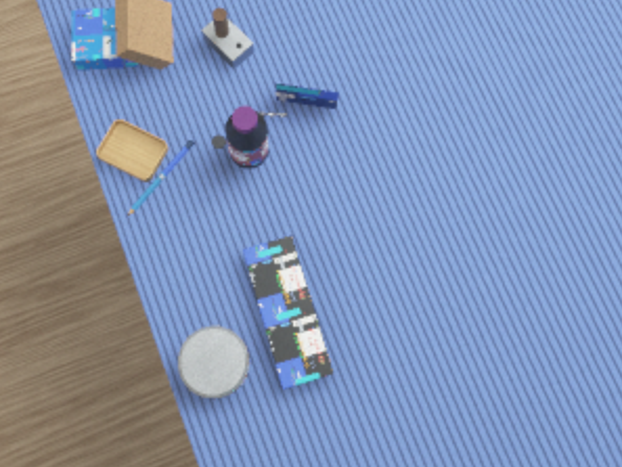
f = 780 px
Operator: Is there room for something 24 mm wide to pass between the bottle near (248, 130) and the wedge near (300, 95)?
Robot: yes
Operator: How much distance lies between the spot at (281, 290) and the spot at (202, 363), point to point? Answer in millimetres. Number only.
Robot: 130
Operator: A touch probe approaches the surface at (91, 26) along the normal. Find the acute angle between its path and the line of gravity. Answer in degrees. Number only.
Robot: 0
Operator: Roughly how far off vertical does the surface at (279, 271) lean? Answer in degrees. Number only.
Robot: 90
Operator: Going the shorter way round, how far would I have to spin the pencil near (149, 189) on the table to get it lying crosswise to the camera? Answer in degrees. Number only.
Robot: 52
